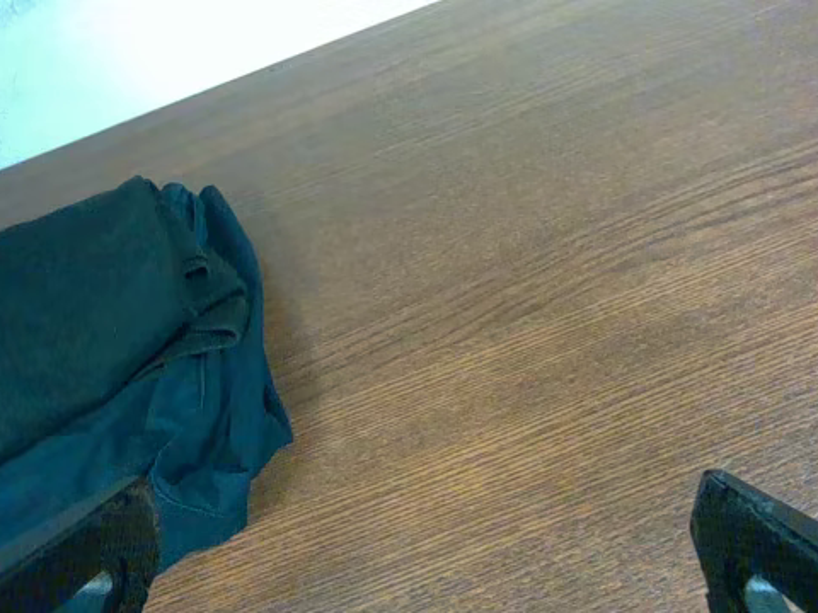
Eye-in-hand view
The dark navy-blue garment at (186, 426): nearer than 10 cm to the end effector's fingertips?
No.
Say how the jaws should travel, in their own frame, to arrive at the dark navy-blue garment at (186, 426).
10.6 cm left, 8.1 cm down and 12.3 cm forward.
